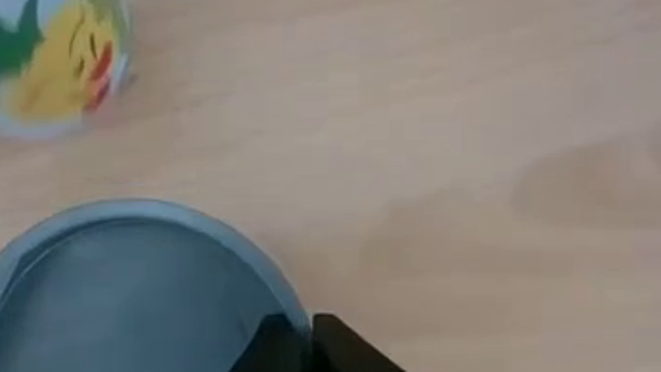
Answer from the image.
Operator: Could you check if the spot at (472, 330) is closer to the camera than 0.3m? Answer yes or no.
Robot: yes
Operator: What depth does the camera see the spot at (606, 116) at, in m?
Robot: 0.200m
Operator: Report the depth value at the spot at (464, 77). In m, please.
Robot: 0.198m
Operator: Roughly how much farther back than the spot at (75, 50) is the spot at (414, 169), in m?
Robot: 0.040m
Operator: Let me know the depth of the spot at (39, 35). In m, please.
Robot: 0.136m
